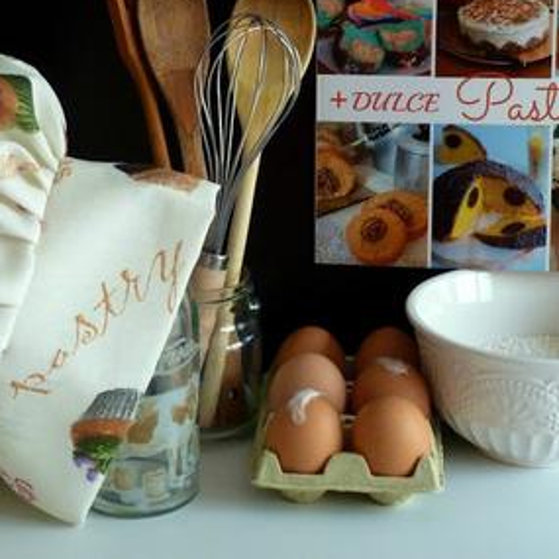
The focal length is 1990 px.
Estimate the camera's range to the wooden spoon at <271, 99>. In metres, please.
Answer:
approx. 1.251m
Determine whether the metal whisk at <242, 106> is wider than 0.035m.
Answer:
yep
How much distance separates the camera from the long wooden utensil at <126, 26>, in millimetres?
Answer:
approx. 1223mm
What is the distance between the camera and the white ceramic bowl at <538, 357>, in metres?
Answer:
approx. 1.195m
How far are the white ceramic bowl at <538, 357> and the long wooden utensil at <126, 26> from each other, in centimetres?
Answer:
approx. 32.2cm
